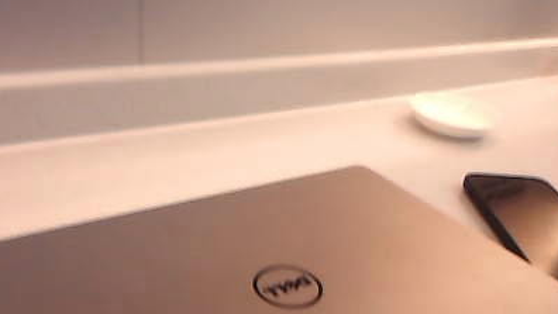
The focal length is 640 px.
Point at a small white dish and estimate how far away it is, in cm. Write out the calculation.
Pixel: (448, 113)
Edges: (412, 107), (491, 123)
Apparent span = √((491 − 412)² + (123 − 107)²) = 81 px
Real span ≈ 9.0 cm
Distance = focal length × real span ÷ apparent span = 640 × 9.0 ÷ 81 = 71.1 cm
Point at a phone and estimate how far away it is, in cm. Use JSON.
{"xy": [530, 217], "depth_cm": 51.3}
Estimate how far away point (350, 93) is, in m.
0.72
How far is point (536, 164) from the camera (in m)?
0.65
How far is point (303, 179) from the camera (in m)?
0.49
